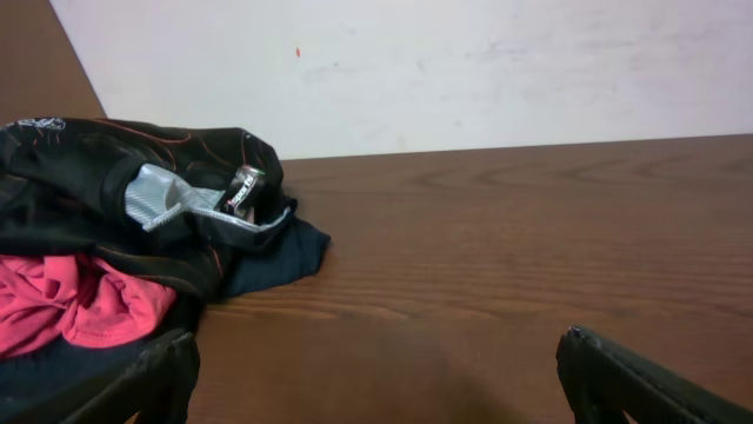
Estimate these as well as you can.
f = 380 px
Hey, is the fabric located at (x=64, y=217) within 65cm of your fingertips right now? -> Yes.
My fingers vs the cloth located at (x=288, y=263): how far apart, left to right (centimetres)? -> left: 8.8
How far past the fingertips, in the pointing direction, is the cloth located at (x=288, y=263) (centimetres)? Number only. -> 24.2
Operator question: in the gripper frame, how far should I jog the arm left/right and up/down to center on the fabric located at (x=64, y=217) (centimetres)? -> left: 22.8, down: 5.1
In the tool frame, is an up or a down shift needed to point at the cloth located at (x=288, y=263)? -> down
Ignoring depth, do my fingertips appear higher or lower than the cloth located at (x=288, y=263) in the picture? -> Lower.
